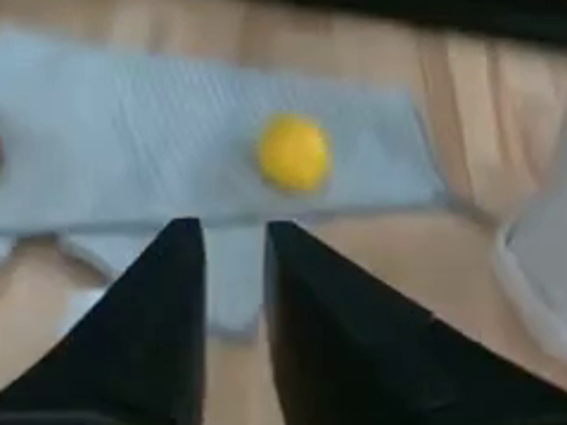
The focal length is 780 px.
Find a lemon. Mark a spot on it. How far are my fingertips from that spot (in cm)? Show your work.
Where the fingertips would meet: pixel (254, 253), depth ~ 10.9 cm
Lemon: pixel (290, 153), depth ~ 47.0 cm
Forward = object depth - fingertip depth = 47.0 - 10.9 = 36.1 cm
Right of the fingertips ~ 5.7 cm
Down from the fingertips ~ 0.1 cm
Total distance = sqrt(forward**2 + right**2 + down**2) = sqrt(36.1**2 + 5.7**2 + 0.1**2) = 36.5 cm
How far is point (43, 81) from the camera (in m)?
0.506
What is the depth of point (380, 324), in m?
0.073
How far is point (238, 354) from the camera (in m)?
0.398
